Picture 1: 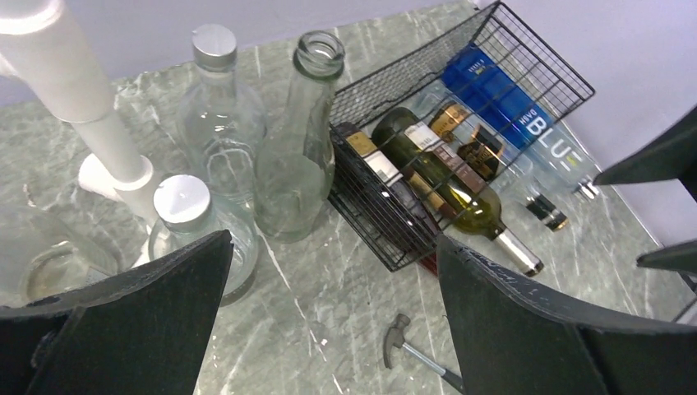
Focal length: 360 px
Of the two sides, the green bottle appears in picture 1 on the right.
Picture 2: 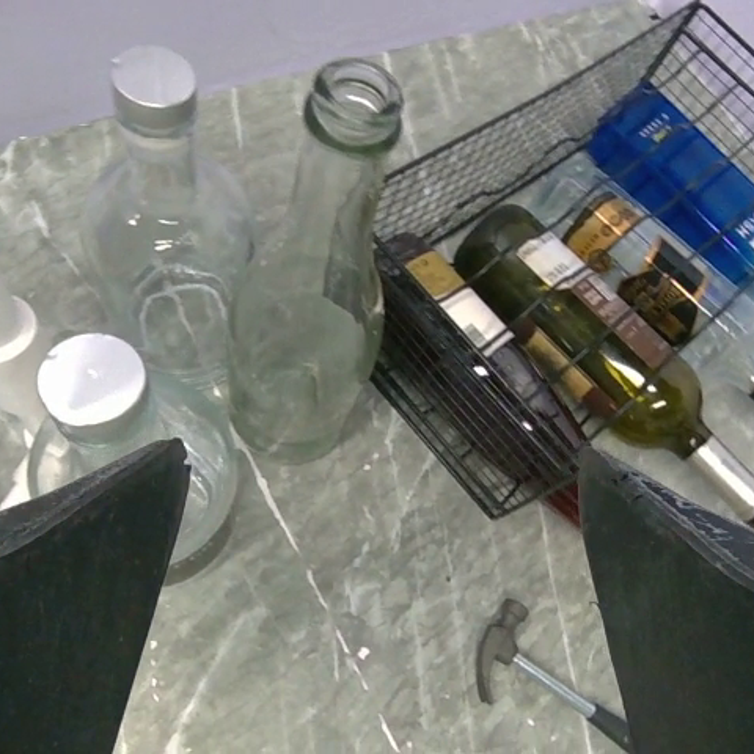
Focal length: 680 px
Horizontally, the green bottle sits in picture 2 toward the right.
